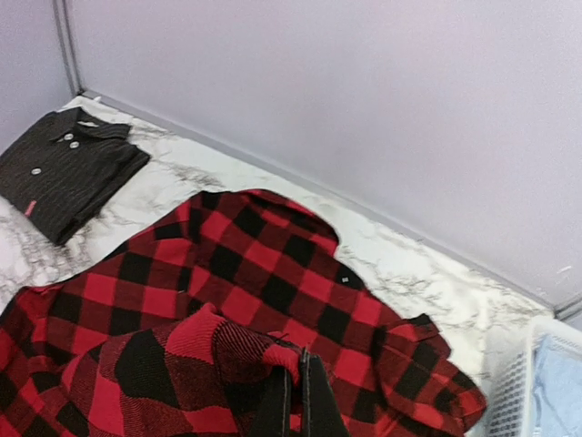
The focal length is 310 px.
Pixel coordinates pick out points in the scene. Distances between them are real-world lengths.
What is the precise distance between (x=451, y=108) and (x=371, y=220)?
21.9cm

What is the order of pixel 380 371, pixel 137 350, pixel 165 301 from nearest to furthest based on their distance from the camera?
pixel 137 350 → pixel 380 371 → pixel 165 301

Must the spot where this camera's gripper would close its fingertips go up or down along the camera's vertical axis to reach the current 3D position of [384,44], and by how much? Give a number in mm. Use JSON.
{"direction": "up", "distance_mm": 258}

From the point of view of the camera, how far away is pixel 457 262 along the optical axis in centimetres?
47.2

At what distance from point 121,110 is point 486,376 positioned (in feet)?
2.644

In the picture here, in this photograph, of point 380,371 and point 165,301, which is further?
point 165,301

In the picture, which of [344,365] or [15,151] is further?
[15,151]

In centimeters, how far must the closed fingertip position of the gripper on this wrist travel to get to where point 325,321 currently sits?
28.6

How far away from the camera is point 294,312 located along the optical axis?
0.366 metres

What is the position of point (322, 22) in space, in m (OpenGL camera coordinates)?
(0.048, 0.241, -0.337)

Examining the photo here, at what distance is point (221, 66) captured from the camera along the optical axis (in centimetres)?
44.1

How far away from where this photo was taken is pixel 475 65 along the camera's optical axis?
0.291 m

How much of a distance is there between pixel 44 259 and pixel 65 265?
0.039 meters

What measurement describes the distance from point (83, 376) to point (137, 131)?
480 millimetres

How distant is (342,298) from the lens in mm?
388

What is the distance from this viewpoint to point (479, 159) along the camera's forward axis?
37.0 cm

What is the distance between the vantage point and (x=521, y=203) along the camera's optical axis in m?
0.377

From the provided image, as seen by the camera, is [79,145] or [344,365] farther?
[79,145]

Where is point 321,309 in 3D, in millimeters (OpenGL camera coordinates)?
(47, -115, -372)

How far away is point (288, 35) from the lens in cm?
36.6

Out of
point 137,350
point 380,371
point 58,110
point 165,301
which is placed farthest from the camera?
point 58,110

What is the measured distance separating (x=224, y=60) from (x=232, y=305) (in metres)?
0.351

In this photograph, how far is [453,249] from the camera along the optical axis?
497 millimetres

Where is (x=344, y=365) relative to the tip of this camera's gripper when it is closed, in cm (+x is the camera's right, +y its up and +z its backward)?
(7.1, -12.6, -24.8)

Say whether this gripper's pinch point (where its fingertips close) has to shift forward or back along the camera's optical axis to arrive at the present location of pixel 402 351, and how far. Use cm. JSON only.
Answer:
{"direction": "forward", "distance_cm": 22.3}

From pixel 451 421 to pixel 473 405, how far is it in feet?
0.164

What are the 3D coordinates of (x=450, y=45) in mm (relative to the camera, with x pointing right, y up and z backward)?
(193, 196, -290)
